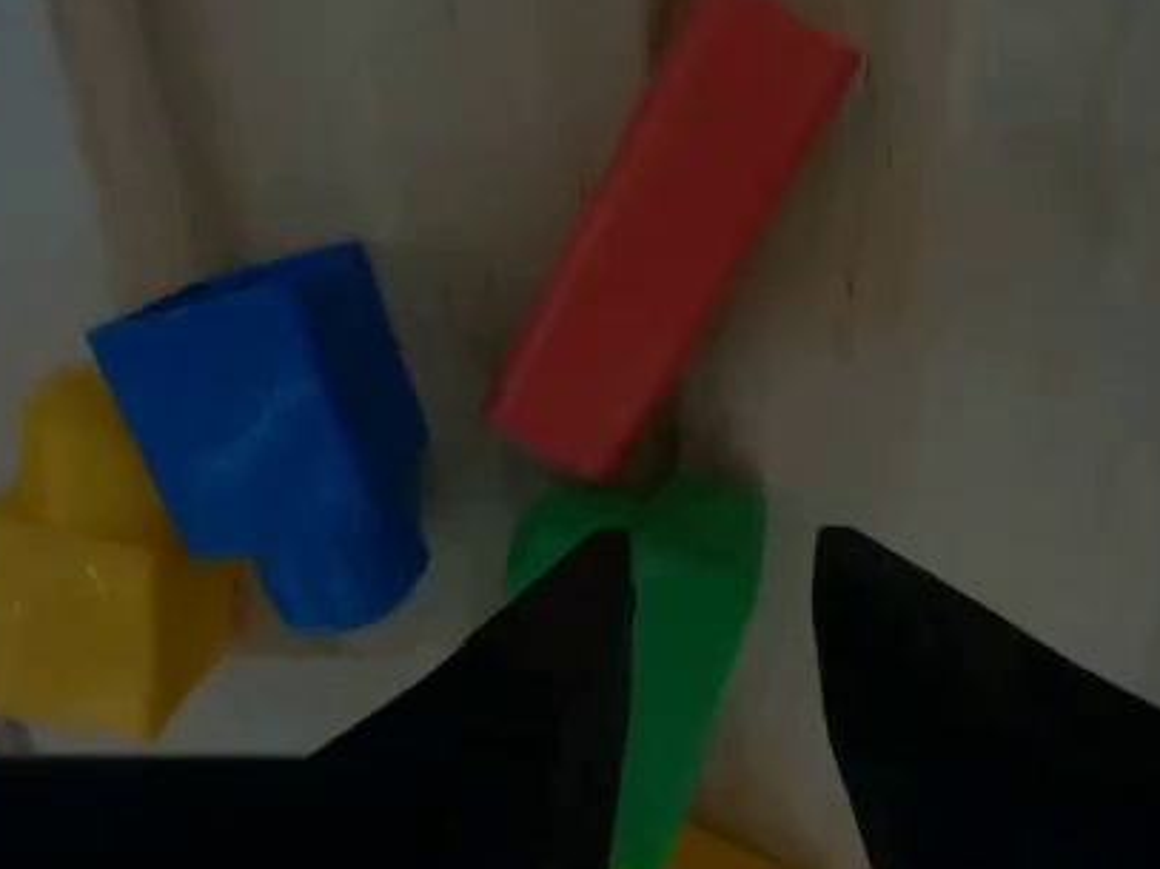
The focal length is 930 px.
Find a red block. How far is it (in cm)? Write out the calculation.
Location: (731, 118)
Edge pixels: (540, 455), (787, 11)
Span in pixels = √((787 - 540)² + (455 - 11)²) = 508 px
Physical span ≈ 7.7 cm
Depth = focal length · physical span / span in pixels = 930 · 7.7 / 508 = 14.1 cm
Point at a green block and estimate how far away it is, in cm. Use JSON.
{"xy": [696, 522], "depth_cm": 15.2}
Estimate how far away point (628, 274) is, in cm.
14.3
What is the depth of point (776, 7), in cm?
13.1
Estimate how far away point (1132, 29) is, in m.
0.141
